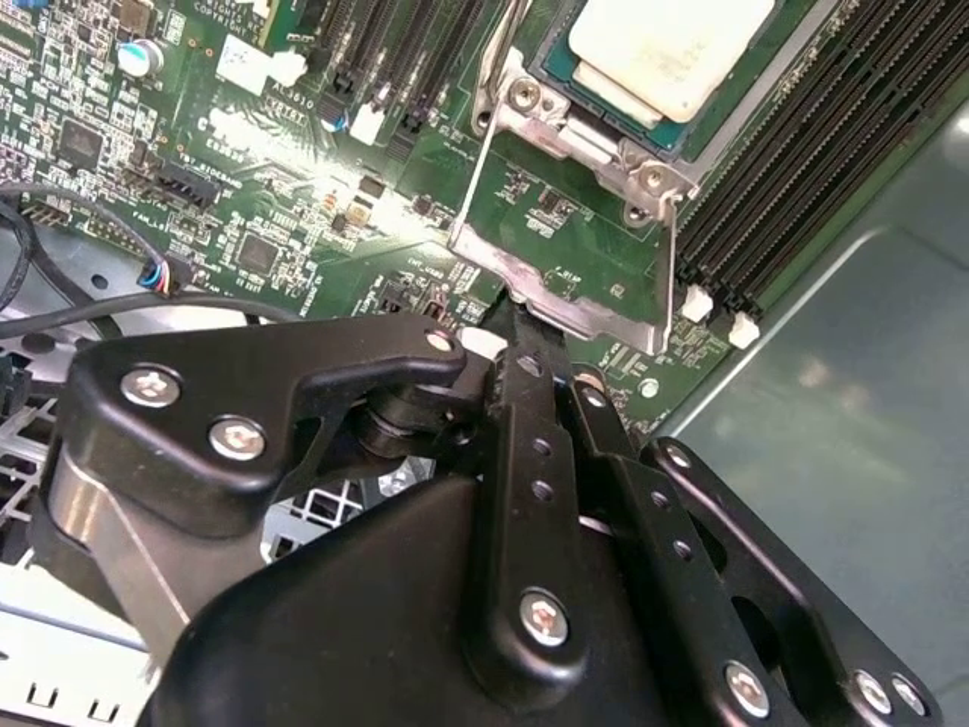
Q1. Any idea how wide the chip @ (79, 147) is?
A. 2.3 cm B. 1.1 cm
A1. B.

